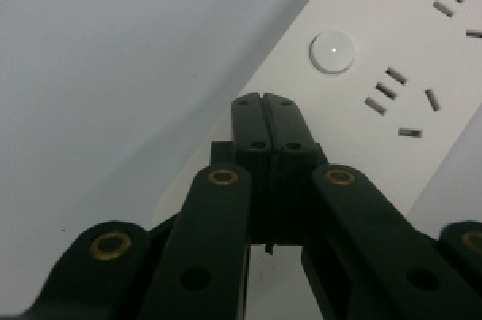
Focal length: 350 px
The round switch button — how wide is it in reality?
Around 0.015 meters, I'd say.
